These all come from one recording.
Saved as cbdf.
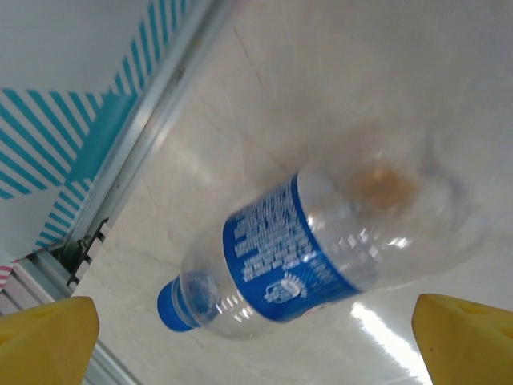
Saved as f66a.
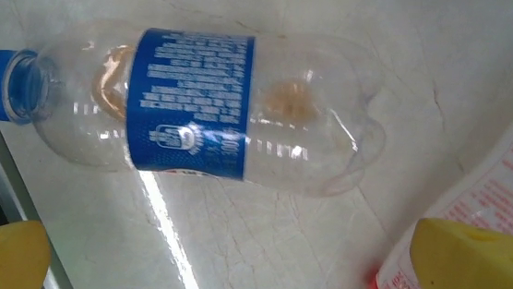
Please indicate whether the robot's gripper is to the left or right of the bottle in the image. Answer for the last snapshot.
right
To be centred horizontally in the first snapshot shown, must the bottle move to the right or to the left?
left
